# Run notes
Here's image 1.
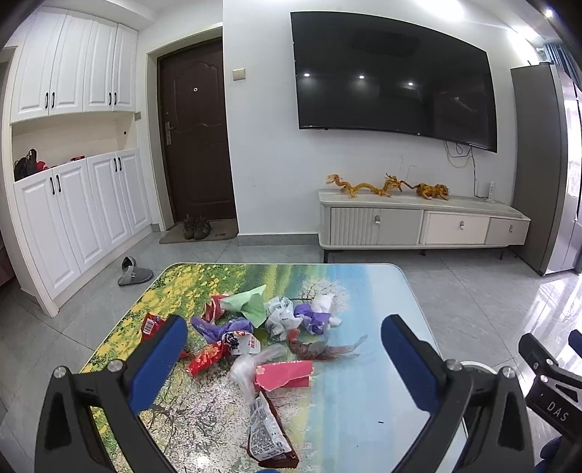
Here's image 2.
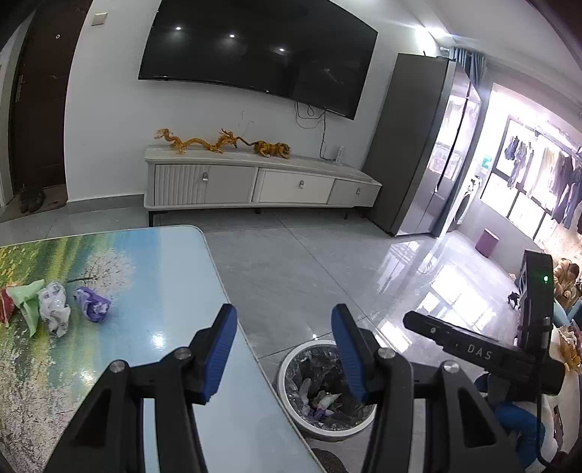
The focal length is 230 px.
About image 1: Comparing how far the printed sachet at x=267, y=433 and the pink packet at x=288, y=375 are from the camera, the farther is the pink packet.
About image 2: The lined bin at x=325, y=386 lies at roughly 51.1 centimetres from the camera.
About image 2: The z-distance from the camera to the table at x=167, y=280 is 30.1 centimetres.
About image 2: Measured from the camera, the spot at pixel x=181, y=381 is 5.9 centimetres away.
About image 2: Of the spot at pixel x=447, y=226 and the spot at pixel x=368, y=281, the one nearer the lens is the spot at pixel x=368, y=281.
